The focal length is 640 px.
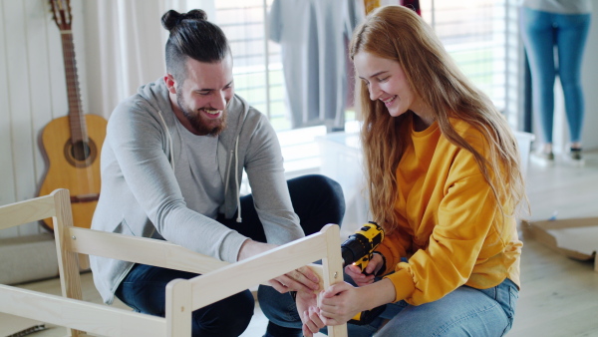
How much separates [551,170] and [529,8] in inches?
34.9

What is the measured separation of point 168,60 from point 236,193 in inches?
14.8

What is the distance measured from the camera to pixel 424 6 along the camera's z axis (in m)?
3.30

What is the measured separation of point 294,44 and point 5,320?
5.20ft

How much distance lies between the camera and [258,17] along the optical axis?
266 cm

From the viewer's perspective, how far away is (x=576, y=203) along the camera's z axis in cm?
292

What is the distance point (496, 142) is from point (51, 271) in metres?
1.74

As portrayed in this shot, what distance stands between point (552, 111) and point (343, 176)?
5.36 ft

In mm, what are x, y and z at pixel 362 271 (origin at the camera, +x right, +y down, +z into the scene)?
(131, 214, 1333)

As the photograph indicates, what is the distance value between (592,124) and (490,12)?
42.8 inches

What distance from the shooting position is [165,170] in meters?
1.42

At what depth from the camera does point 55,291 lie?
7.29 ft

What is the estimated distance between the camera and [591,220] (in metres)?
2.45

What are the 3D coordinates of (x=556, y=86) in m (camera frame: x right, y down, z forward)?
(1.54, -0.49, 3.84)

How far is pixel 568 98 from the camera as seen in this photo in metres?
3.46

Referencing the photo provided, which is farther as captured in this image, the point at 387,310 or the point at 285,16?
the point at 285,16

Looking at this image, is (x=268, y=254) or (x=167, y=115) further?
(x=167, y=115)

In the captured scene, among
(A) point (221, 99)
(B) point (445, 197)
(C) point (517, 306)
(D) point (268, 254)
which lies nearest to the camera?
(D) point (268, 254)

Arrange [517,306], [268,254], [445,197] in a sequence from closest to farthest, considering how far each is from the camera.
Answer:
1. [268,254]
2. [445,197]
3. [517,306]

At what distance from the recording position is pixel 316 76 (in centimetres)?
266

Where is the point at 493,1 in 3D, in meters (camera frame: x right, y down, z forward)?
(1.06, -0.90, 3.48)

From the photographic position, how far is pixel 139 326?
978mm

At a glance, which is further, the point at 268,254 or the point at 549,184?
the point at 549,184
